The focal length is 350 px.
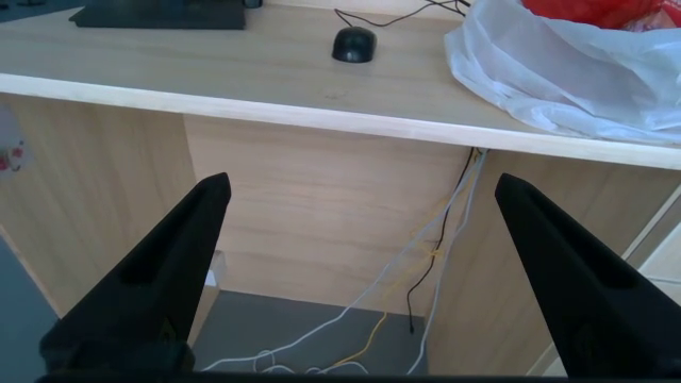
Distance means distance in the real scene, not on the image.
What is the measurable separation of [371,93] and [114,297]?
28.7cm

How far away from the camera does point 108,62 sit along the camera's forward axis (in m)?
0.34

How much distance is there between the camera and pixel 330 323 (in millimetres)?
1169

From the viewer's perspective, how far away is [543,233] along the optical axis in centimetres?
9.9

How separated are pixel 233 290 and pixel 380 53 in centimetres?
106.9

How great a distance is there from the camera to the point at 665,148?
260 mm

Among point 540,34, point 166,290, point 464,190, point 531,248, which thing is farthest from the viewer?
point 464,190

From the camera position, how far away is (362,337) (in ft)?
3.74

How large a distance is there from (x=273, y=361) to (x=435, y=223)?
667 millimetres

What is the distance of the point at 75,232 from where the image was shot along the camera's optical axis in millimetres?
595

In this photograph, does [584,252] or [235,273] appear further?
[235,273]

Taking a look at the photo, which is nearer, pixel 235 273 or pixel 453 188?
pixel 453 188

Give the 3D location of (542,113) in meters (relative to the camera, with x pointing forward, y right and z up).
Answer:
(0.291, 0.176, 0.074)

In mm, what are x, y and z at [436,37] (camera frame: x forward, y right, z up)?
(532, 157, 254)

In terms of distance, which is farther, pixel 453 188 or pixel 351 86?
pixel 453 188

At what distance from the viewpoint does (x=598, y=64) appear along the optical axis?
0.25 m

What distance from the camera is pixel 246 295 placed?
4.122 feet

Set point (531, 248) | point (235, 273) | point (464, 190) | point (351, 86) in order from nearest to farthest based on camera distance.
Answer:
point (531, 248) < point (351, 86) < point (464, 190) < point (235, 273)

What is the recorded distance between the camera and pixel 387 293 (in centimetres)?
113.7

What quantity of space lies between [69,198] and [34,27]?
0.26 metres

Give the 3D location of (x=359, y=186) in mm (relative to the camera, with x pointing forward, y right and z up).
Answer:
(929, 60, 35)

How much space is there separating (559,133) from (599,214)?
0.702 feet

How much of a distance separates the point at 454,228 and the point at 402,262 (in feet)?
0.66
